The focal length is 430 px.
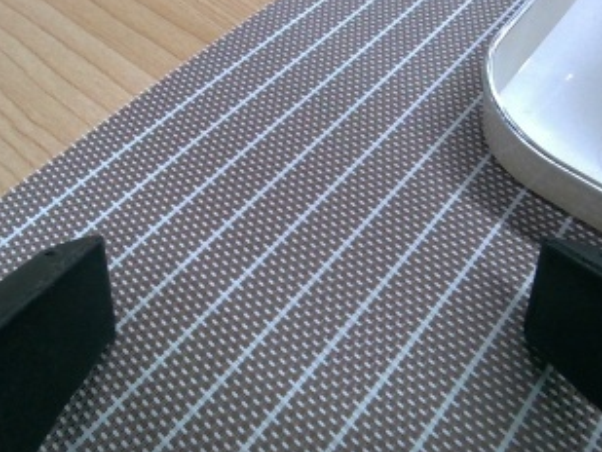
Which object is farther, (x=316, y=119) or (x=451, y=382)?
(x=316, y=119)

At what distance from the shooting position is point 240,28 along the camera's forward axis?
139 millimetres

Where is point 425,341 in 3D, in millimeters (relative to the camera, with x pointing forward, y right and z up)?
(95, 27, -26)

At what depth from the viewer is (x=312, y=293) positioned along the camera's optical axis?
99 millimetres

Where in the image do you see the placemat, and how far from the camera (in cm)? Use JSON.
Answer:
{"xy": [287, 248], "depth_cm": 10.4}

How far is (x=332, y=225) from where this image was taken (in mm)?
107

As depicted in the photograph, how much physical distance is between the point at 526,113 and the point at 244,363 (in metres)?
0.103

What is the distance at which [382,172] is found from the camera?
0.115m

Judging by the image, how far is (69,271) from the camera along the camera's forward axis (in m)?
0.068

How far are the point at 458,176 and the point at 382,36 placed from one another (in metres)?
0.057

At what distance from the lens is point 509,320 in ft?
0.320

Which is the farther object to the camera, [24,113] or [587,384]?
[24,113]

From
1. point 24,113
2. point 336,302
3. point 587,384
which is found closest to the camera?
point 587,384

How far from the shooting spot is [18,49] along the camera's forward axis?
13.3 cm

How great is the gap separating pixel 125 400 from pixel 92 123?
78 millimetres

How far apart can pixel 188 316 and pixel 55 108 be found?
3.08 inches

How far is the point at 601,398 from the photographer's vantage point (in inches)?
2.78

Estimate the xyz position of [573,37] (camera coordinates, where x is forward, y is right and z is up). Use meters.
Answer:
(0.137, 0.086, 0.059)

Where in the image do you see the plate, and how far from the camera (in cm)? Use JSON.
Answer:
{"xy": [589, 121], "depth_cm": 12.2}
